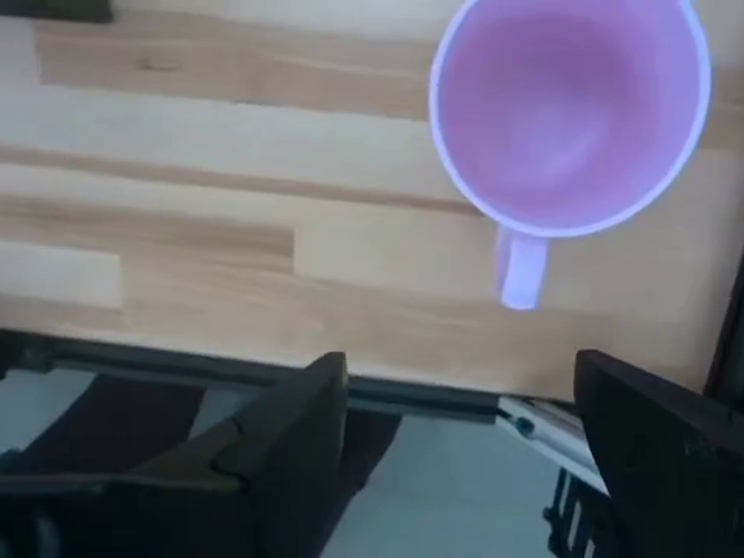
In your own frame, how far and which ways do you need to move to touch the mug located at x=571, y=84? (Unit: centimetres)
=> It needs 6.4 centimeters to the right, 6.0 centimeters up and 15.7 centimeters forward.
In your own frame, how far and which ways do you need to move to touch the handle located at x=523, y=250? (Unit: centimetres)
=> It needs 3.0 centimeters to the right, 0.1 centimeters up and 8.2 centimeters forward.
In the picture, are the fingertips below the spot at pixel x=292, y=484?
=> No.
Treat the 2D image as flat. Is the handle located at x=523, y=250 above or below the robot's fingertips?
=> In the 2D image, the handle located at x=523, y=250 is above the robot's fingertips.
